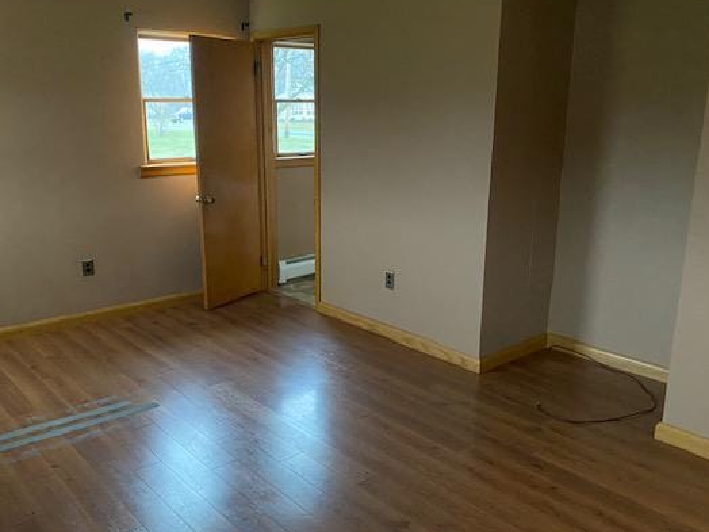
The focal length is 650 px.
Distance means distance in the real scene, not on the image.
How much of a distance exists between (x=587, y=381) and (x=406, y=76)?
6.91ft

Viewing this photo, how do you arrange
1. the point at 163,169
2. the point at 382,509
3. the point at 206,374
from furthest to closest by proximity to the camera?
the point at 163,169
the point at 206,374
the point at 382,509

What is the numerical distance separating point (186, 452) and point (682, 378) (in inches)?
90.0

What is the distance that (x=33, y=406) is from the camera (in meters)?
3.33

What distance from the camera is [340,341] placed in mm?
4371

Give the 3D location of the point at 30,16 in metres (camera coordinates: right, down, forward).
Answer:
(-2.05, -1.57, 4.08)

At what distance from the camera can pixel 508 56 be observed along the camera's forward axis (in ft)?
11.6

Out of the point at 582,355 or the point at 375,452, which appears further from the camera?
the point at 582,355

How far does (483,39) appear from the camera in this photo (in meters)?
3.54

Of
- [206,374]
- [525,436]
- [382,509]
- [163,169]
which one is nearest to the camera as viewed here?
[382,509]

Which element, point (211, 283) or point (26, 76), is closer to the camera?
point (26, 76)

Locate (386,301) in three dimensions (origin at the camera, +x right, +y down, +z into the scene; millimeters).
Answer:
(216, 242, 4425)

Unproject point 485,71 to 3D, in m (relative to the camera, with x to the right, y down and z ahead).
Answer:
(0.70, -1.05, 3.56)

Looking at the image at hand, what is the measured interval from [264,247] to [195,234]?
0.59 metres

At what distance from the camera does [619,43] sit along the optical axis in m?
3.70

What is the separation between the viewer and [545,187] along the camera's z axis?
401 cm

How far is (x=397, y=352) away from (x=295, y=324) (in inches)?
35.2

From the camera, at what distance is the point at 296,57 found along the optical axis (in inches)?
227

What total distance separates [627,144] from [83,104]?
3.49m

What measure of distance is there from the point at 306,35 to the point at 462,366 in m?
2.56

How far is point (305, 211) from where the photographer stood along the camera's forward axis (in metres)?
5.99

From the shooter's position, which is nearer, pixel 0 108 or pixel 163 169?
pixel 0 108

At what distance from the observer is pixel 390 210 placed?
14.0ft
